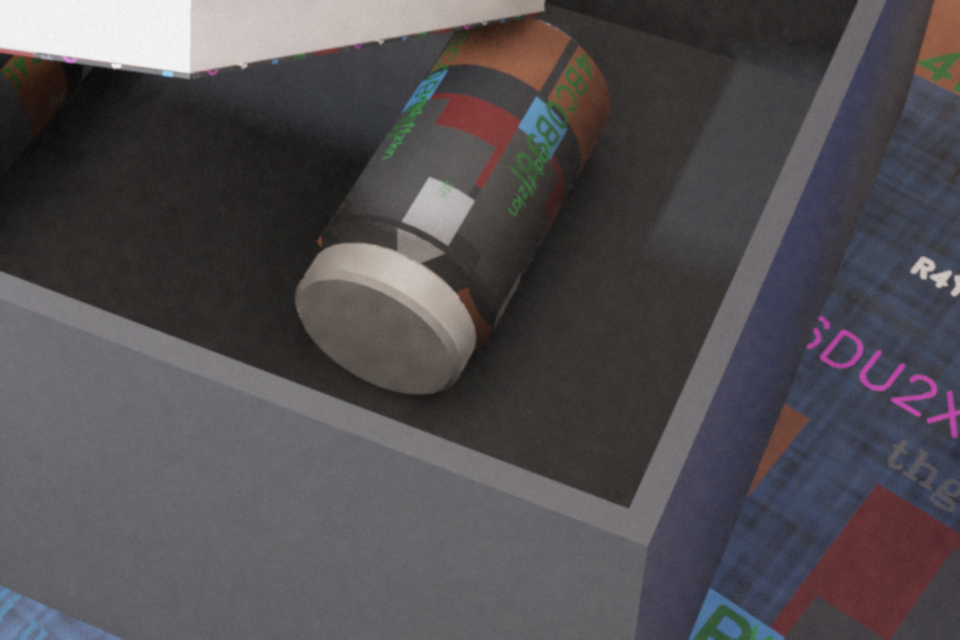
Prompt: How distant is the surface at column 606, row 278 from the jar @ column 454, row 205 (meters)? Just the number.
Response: 0.079

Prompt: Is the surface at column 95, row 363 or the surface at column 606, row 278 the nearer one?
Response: surface at column 95, row 363

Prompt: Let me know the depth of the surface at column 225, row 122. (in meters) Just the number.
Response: 0.583

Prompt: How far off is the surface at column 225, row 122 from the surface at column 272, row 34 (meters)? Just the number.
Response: 0.209

